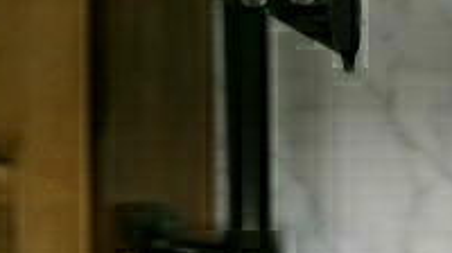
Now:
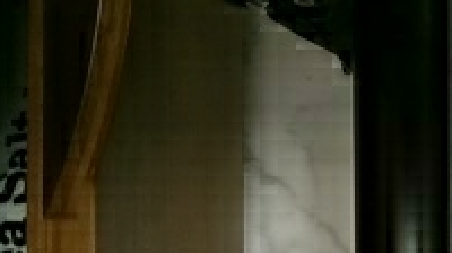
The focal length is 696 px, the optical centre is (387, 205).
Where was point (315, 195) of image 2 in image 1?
[294, 165]
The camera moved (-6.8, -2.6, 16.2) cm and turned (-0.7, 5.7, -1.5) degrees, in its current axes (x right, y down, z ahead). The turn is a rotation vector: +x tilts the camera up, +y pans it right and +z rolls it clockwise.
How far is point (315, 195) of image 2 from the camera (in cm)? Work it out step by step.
Same point in image 1: (294, 165)
Lens distortion: small
With the camera's turn undone = (294, 165) rotated by (0.7, -5.7, 1.5) degrees = (223, 152)
Disparity in x = 223 - 315 = -92 px
Pixels from centre = 223 - 387 = -164 px
Depth = (focal length * move right - pixels from centre * move ahead) / disparity = (696 * (-6.8) - (-164) * 16.2) / (-92) = (-4732.8 - (-2656.8)) / (-92) = -2076 / (-92) = 22.6 cm
